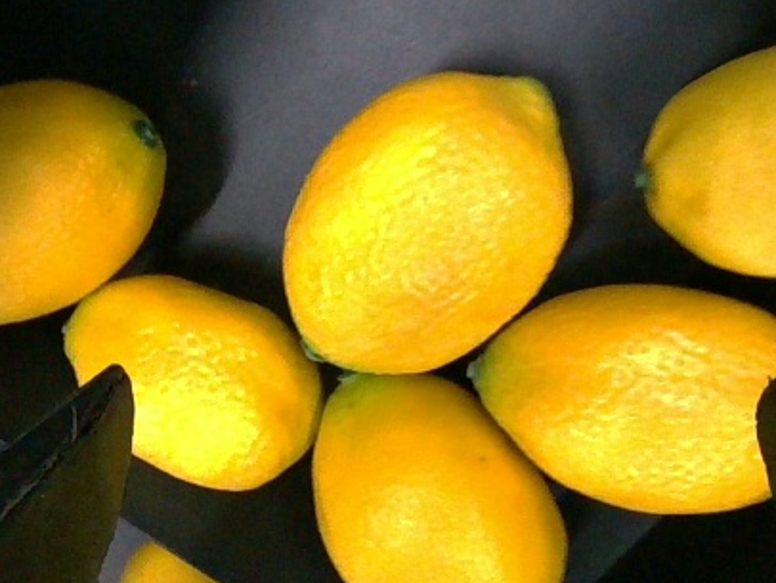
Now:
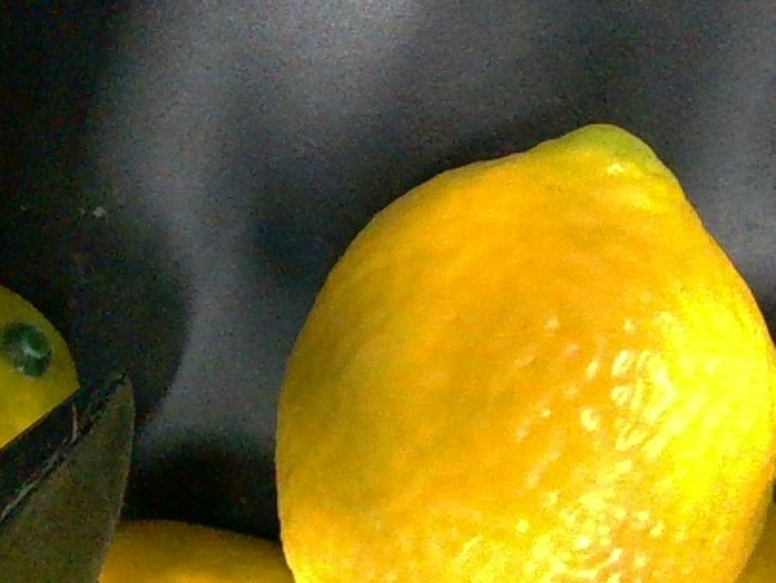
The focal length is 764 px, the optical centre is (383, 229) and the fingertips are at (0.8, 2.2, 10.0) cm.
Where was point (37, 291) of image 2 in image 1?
[150, 114]
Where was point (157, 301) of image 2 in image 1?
[217, 141]
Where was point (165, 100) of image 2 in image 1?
[245, 24]
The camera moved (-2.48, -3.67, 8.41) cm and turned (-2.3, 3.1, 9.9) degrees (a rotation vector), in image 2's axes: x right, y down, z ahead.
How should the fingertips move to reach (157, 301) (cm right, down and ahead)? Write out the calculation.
In image 1: (217, 141)
Lens distortion: small
Corrected for the turn = (217, 141) rotated by (2.3, -3.1, -9.9) degrees = (157, 143)
Disparity in y = 143 − 301 = -158 px
Pixels from centre = 143 − 229 = -86 px
Depth = (focal length × move down − pixels from centre × move ahead) ÷ disparity = (764 × (-3.67) − (-86) × 8.41) ÷ (-158) = (-2803.88 − (-723.26)) ÷ (-158) = -2080.62 ÷ (-158) = 13.2 cm
Right of the camera = (x − centre x) × depth ÷ focal length = (157 − 383) × 13.2 ÷ 764 = -3.9 cm
Down from the camera = (y − centre y) × depth ÷ focal length = (301 − 229) × 13.2 ÷ 764 = 1.2 cm
Offset = (right, down, depth) − fingertips = (-3.9, 1.2, 13.2) − (0.8, 2.2, 10.0) = (-4.7, -1.0, 3.2) cm
If I closed now, would that point be between the fingertips? no
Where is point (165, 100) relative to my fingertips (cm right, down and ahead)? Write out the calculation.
In image 1: (245, 24)
Lens distortion: small
Corrected for the turn = (245, 24) rotated by (2.3, -3.1, -9.9) degrees = (163, 19)
Disparity in y = 19 − 100 = -81 px
Pixels from centre = 19 − 229 = -210 px
Depth = (focal length × move down − pixels from centre × move ahead) ÷ disparity = (764 × (-3.67) − (-210) × 8.41) ÷ (-81) = (-2803.88 − (-1766.1)) ÷ (-81) = -1037.78 ÷ (-81) = 12.8 cm
Right of the camera = (x − centre x) × depth ÷ focal length = (165 − 383) × 12.8 ÷ 764 = -3.7 cm
Down from the camera = (y − centre y) × depth ÷ focal length = (100 − 229) × 12.8 ÷ 764 = -2.2 cm
Offset = (right, down, depth) − fingertips = (-3.7, -2.2, 12.8) − (0.8, 2.2, 10.0) = (-4.5, -4.4, 2.8) cm
If I closed now, would that point be between the fingertips? no
